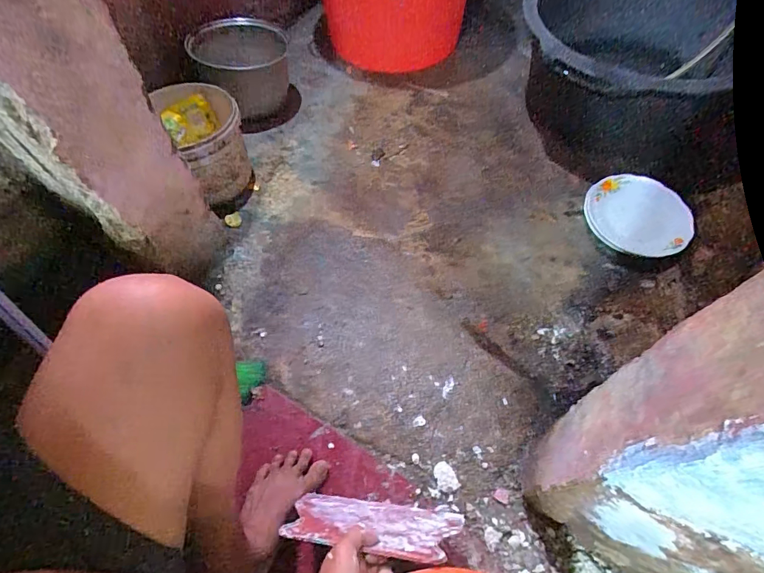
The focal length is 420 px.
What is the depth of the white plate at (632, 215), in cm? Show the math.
Edge pixels: (584, 215), (693, 215)
Actual span ≈ 22.9 cm
Span in the image = 693 - 584 = 109 px
Depth = focal length × actual span / span in the image = 420 × 22.9 / 109 = 88.2 cm
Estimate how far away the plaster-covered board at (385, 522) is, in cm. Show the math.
Edge pixels: (295, 511), (462, 530)
Actual span ≈ 20.1 cm
Span in the image = √((462 - 295)² + (530 - 511)²) = 168 px
Depth = focal length × actual span / span in the image = 420 × 20.1 / 168 = 50.2 cm
